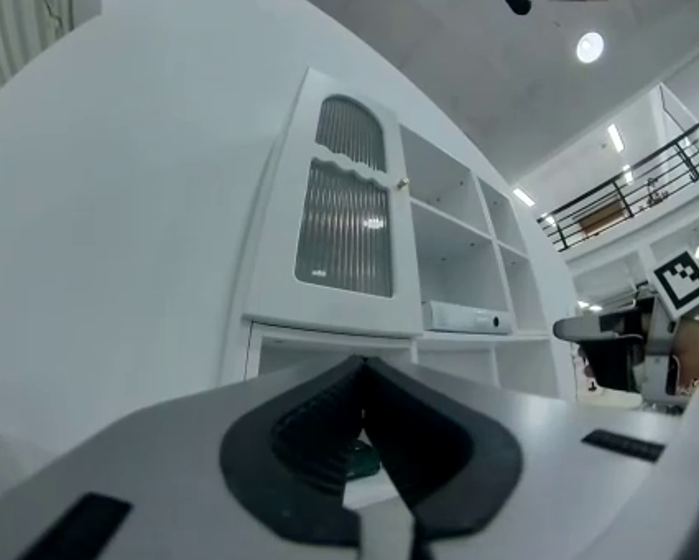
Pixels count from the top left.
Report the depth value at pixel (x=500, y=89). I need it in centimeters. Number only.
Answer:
361.5
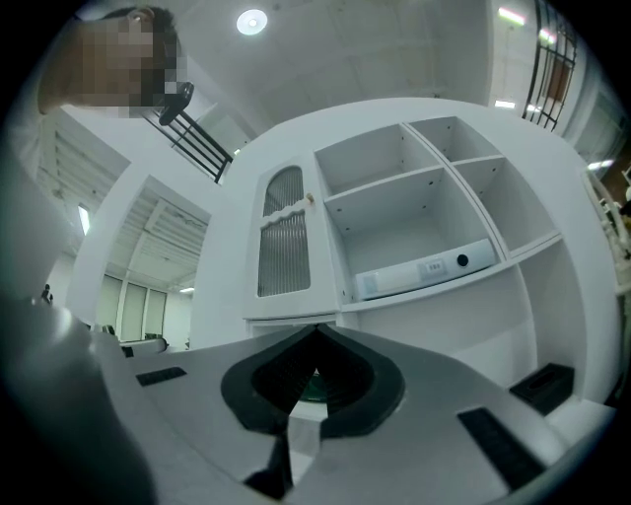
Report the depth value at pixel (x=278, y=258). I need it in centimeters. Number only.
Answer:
43.5
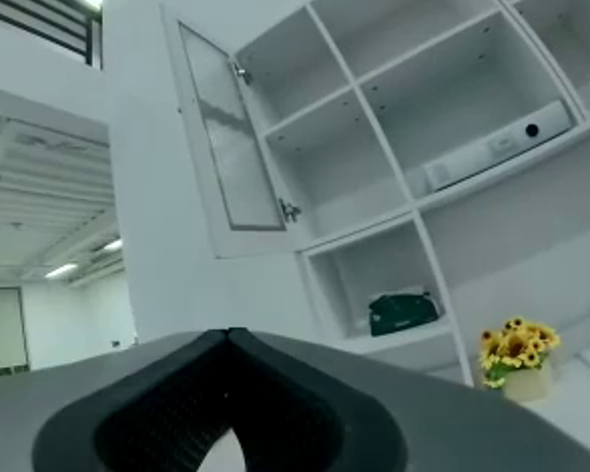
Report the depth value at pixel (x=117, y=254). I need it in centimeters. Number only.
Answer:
428.8
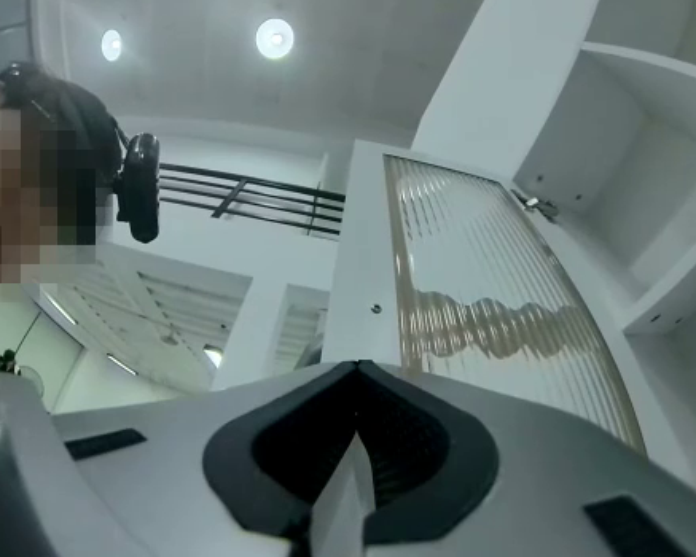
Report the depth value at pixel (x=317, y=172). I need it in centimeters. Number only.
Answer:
307.8
